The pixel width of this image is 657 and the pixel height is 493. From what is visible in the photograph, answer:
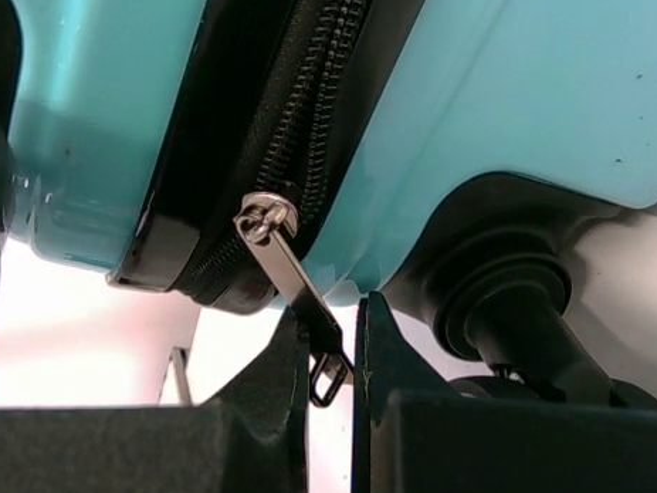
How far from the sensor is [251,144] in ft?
0.370

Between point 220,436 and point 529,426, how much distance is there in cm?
1.9

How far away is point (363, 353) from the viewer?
0.104 metres

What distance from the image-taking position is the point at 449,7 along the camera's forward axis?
10.1 centimetres

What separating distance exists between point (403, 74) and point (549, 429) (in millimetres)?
88

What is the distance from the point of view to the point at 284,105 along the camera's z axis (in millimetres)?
108

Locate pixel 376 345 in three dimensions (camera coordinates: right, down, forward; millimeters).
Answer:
(9, 19, 105)

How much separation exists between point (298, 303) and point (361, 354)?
0.027 m

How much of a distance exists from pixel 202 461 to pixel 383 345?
0.243 feet

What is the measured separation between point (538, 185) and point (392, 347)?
6.0 centimetres

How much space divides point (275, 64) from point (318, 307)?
0.053m

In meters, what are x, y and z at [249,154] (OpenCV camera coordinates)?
(-0.016, -0.019, 0.114)

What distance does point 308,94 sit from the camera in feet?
0.349

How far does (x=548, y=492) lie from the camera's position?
3.1cm

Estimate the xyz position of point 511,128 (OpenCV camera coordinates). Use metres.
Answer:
(0.040, -0.026, 0.121)

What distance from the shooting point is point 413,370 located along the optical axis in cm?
9.3

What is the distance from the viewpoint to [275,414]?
0.244 feet

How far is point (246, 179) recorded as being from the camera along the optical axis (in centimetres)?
11.8
